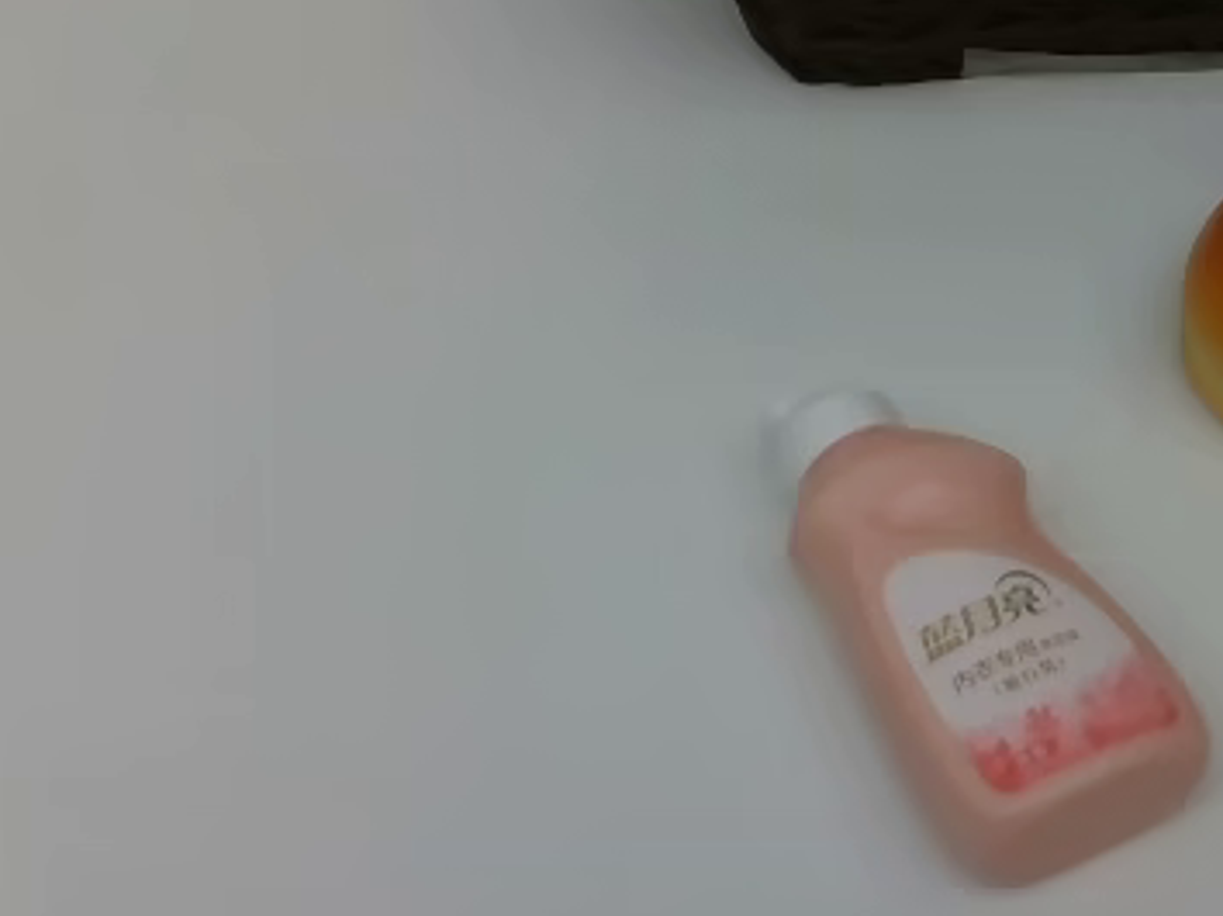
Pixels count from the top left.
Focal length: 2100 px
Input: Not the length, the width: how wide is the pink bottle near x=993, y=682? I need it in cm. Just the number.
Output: 5.0
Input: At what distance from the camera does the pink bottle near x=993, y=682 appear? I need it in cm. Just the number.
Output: 40.7
